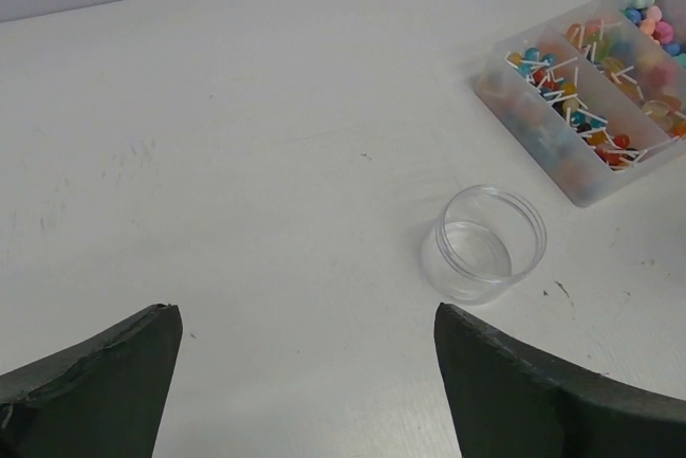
Q: From this vantage point, how far off is the jar? Reply in plain English.
A: Approximately 41.2 centimetres.
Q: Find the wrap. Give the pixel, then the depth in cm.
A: The camera can't see the wrap from here.
